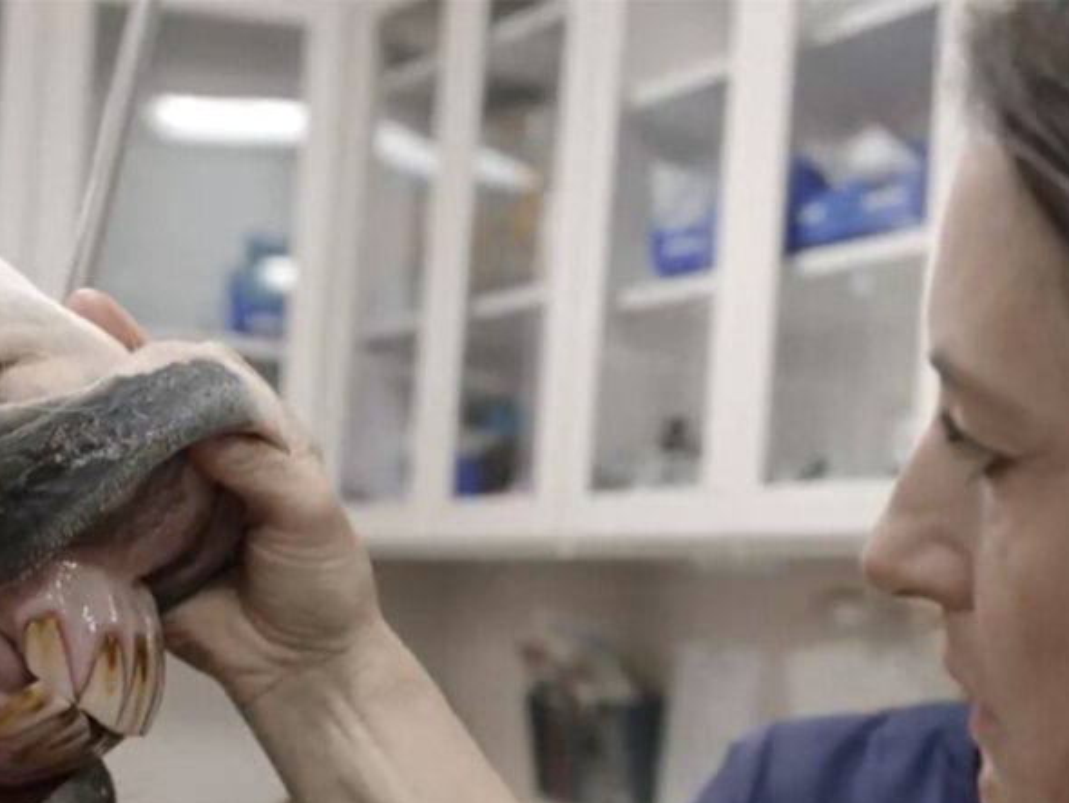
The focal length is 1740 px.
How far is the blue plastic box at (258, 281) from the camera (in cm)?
203.3
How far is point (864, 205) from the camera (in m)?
1.434
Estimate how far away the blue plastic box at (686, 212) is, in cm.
162.5
